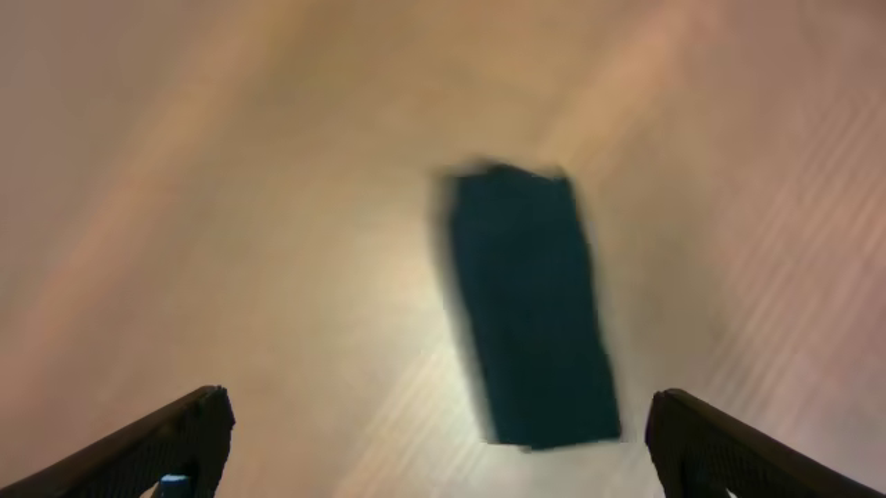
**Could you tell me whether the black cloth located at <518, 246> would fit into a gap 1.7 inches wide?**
no

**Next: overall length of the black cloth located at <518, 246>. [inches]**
8.4

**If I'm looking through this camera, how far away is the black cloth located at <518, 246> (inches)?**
13.6

